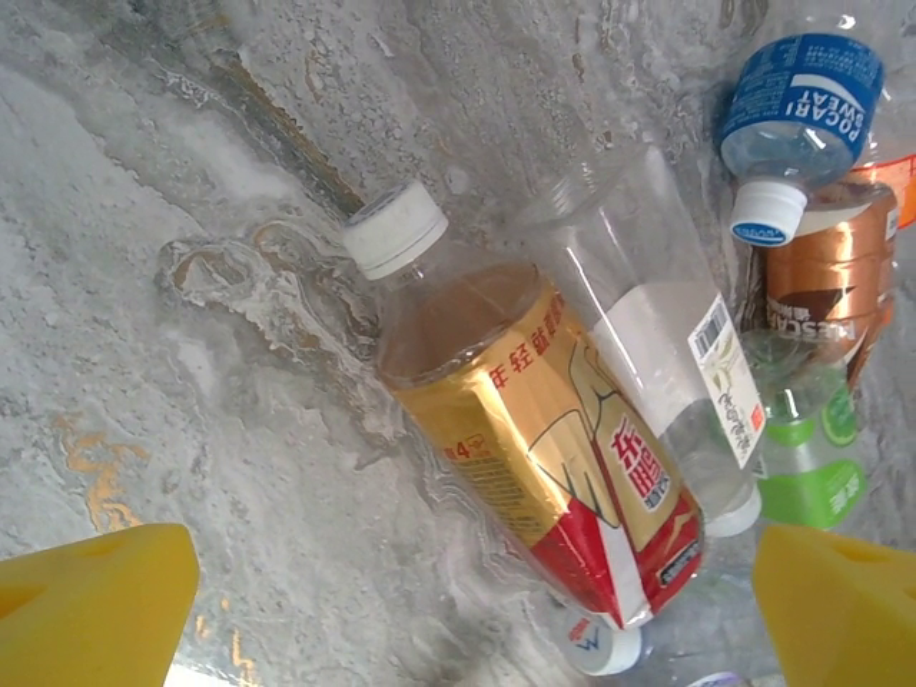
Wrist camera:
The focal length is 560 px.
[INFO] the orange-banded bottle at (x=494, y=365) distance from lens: 6.3 inches.
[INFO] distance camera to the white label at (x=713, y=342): 9.2 inches.
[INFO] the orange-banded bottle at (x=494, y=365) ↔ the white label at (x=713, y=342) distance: 4.7 inches.
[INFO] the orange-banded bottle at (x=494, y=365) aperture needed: 2.4 inches.
